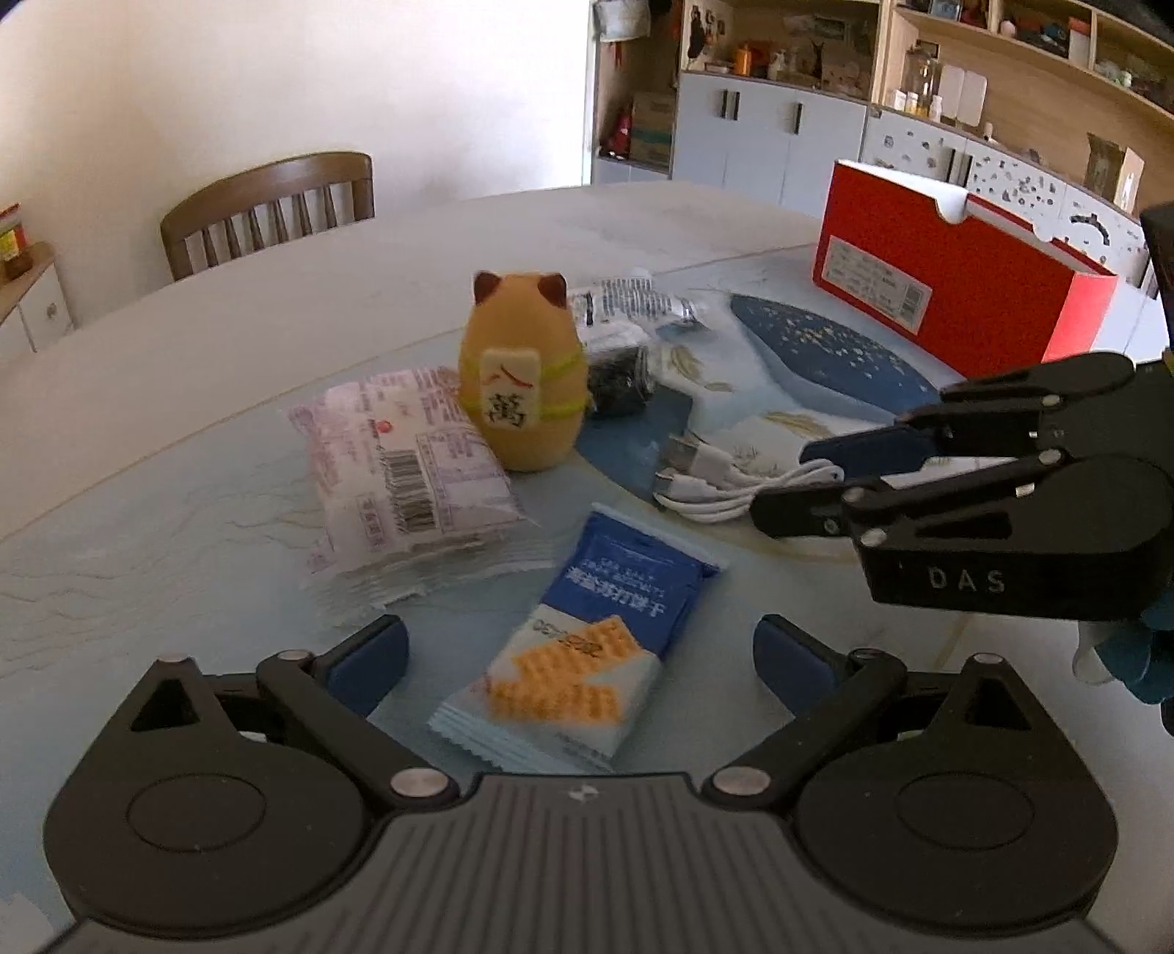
Prompt: If a scanner read this picture from top to bottom, which of the blue cracker packet at (560,697) or the yellow cat-shaped toy would get scanned first?
Response: the yellow cat-shaped toy

Prompt: To protect a centred gripper from the red box at (955,273), on which side should a bumper pad go, left or right?
Response: right

Prompt: Would someone who claims the red box at (955,273) lies right of the image centre be mistaken?
Response: no

